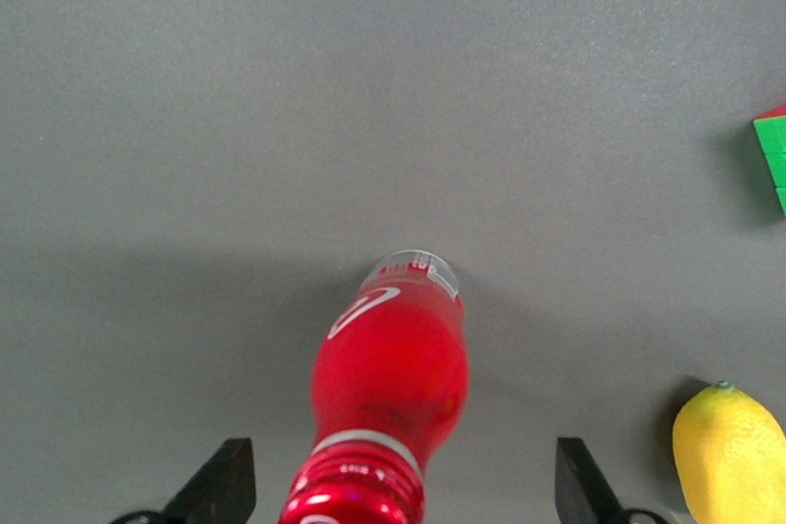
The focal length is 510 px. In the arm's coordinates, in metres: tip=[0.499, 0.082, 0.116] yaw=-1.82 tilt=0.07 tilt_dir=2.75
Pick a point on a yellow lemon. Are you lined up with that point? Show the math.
Yellow lemon: at (736, 458)
Going straight down, the gripper lands at: (417, 322)
Gap right in the image ≈ 0.157 m
Gap up in the image ≈ -0.060 m
Image right, in the arm's axes = (cos(yaw), sin(yaw)) = (cos(-1.82), sin(-1.82)) = (-0.247, -0.969)
Image up, in the arm's axes = (-sin(yaw), cos(yaw)) = (0.969, -0.247)
Move = gap right × image right + gap up × image up = 0.157 × (-0.247, -0.969) + (-0.060) × (0.969, -0.247) = (-0.097, -0.137) m
New position = tip + move = (0.499, 0.082) + (-0.097, -0.137) = (0.402, -0.055) m
Length of the move = √((-0.097)² + (-0.137)²) = 0.168 m
Lined up (within 0.02 m)? 0.168 ≥ 0.02, so no
